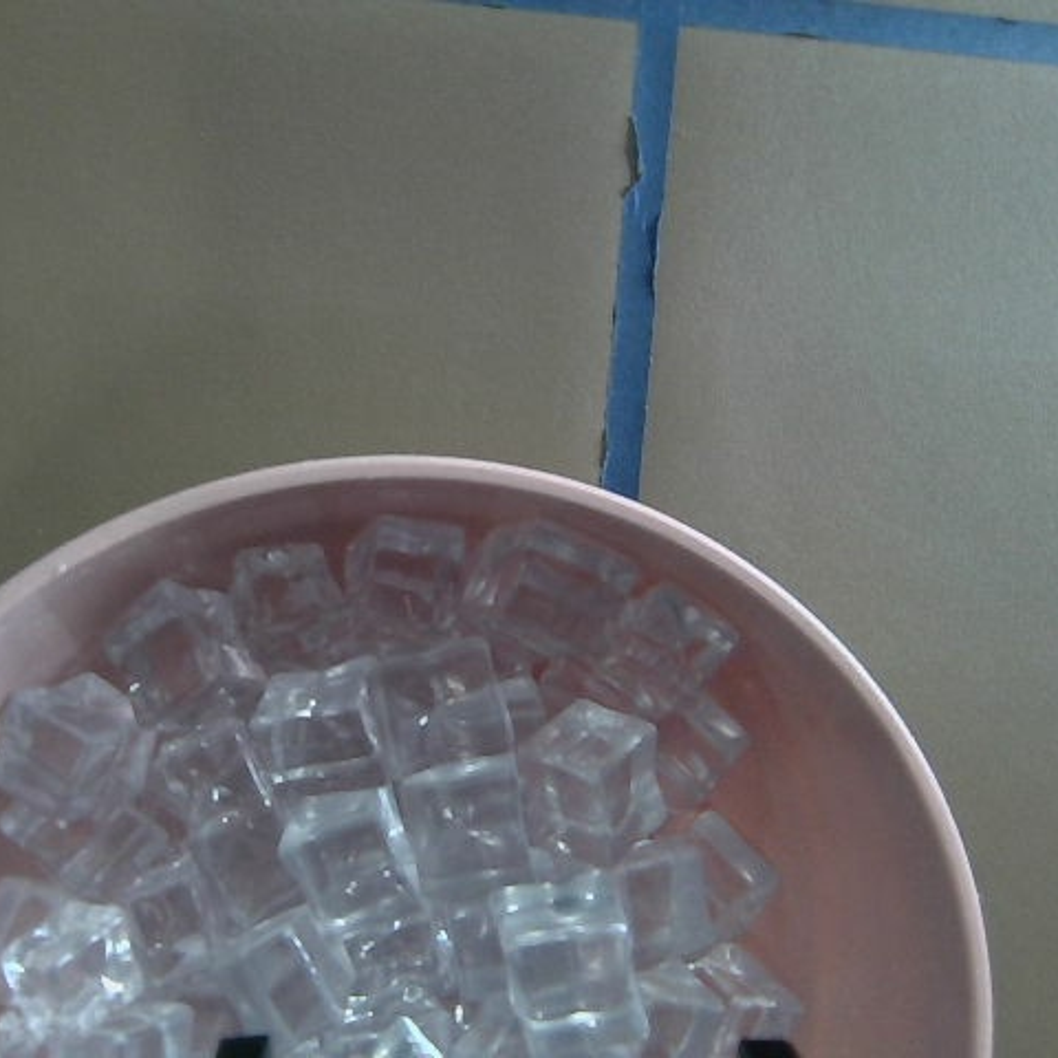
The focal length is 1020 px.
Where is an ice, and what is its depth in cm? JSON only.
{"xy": [585, 765], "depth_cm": 20.4}
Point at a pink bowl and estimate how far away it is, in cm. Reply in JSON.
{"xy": [876, 935], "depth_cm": 19.4}
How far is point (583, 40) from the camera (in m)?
0.252
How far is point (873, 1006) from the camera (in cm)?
19.7
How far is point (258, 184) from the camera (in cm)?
25.0
